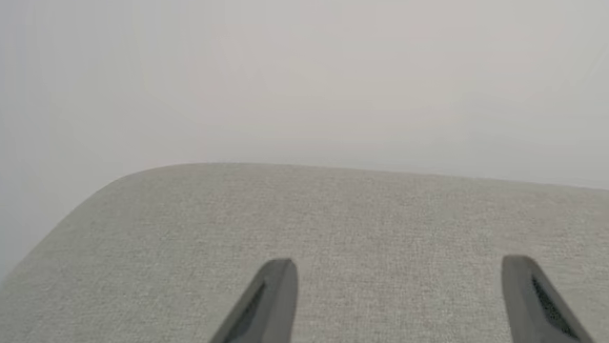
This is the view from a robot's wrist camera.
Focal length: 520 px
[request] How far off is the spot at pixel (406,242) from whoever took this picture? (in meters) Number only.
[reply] 0.364
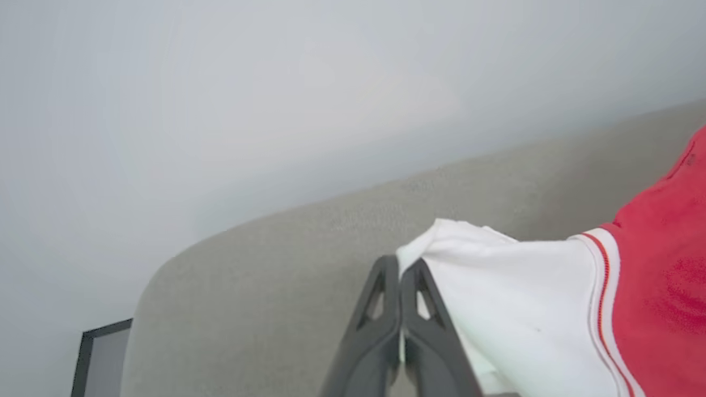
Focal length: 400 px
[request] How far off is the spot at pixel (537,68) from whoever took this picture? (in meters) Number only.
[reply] 0.469
